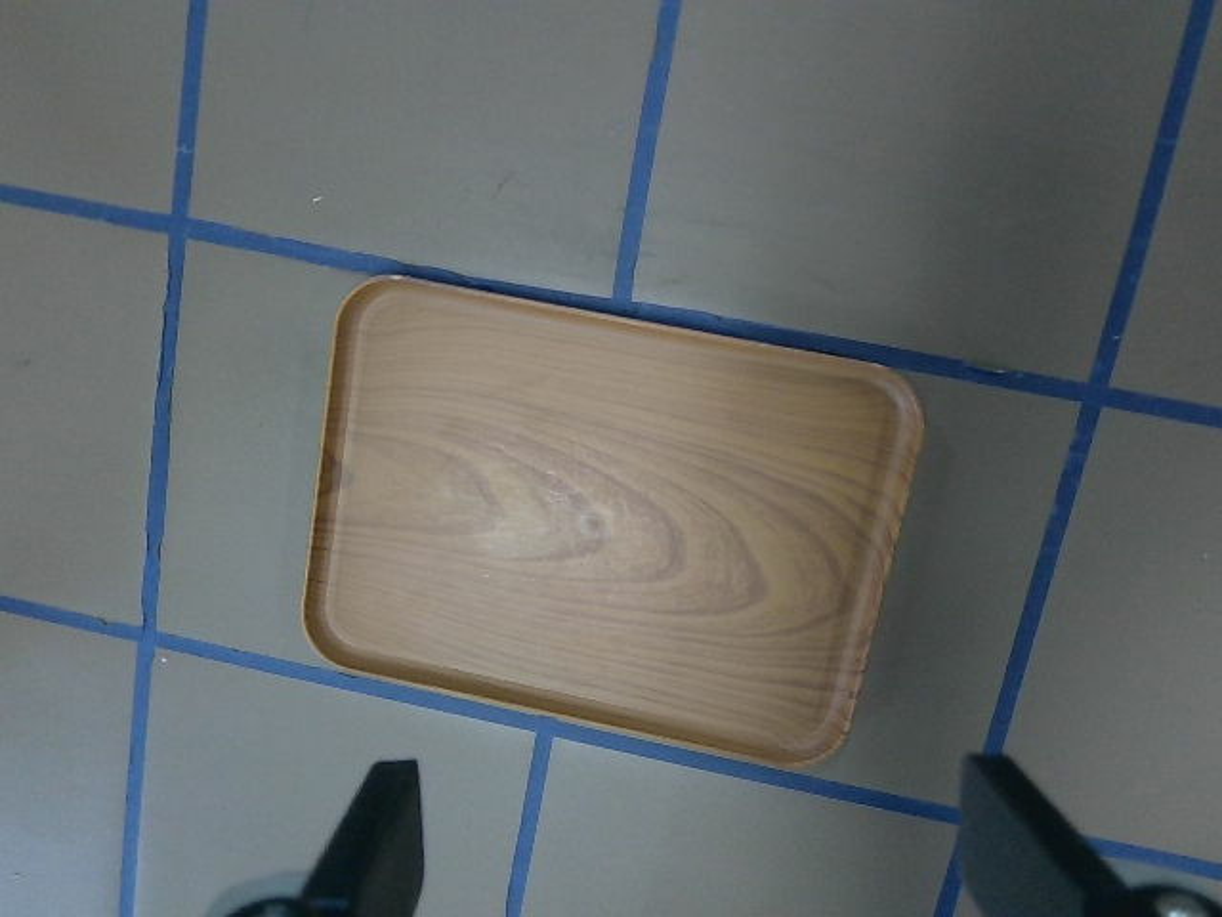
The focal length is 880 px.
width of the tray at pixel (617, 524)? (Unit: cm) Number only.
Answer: 30.8
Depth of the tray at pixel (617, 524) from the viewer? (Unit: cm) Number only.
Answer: 47.5
